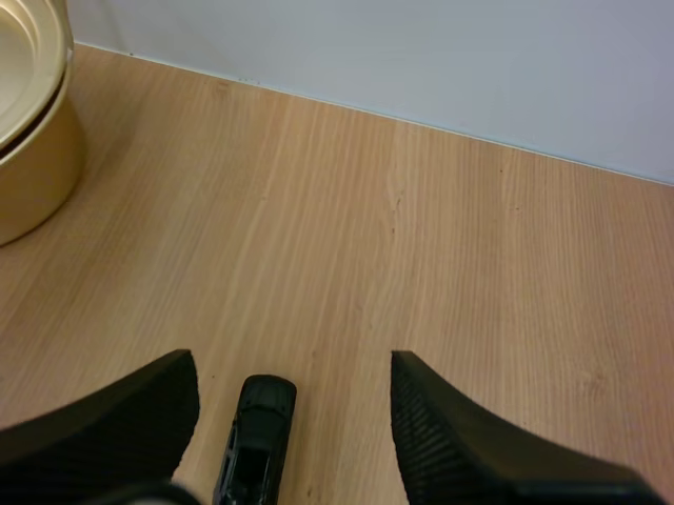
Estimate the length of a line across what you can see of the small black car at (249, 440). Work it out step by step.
Physical size ≈ 2.7 cm
Edge pixels: (229, 437), (287, 448)
Size in the image = √((287 − 229)² + (448 − 437)²) = 59 px
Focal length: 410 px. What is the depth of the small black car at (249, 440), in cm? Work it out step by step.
Distance = focal length × physical size ÷ size in the image = 410 × 2.7 ÷ 59 = 18.8 cm
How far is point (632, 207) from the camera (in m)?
0.297
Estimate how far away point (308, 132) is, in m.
0.291
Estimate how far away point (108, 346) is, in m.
0.212
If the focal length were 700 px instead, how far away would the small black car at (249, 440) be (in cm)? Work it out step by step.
Distance = focal length × physical size ÷ size in the image = 700 × 2.7 ÷ 59 = 32.0 cm
